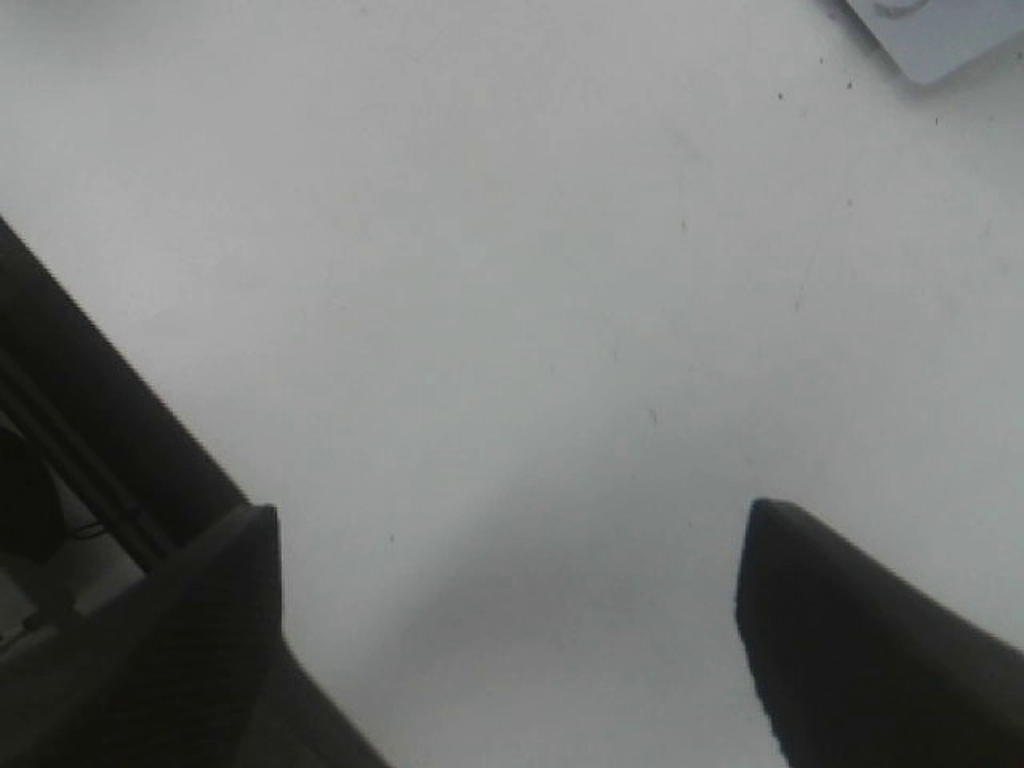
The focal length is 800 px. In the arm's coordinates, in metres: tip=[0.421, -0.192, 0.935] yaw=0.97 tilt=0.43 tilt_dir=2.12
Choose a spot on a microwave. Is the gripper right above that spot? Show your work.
Microwave: pixel (943, 32)
Spot straight below the gripper: (408, 444)
Offset right in the picture ≈ 0.200 m
Offset up in the picture ≈ 0.159 m
Picture right, in the arm's axes = (cos(yaw), sin(yaw)) = (cos(0.97), sin(0.97)) = (0.565, 0.825)
Picture up, in the arm's axes = (-sin(yaw), cos(yaw)) = (-0.825, 0.565)
Move = offset right × picture right + offset up × picture up = 0.200 × (0.565, 0.825) + 0.159 × (-0.825, 0.565) = (-0.018, 0.255) m
Goal = tip + move = (0.421, -0.192) + (-0.018, 0.255) = (0.403, 0.063) m
Length of the move = √((-0.018)² + 0.255²) = 0.256 m
Lined up (within 0.02 m)? 0.256 ≥ 0.02, so no
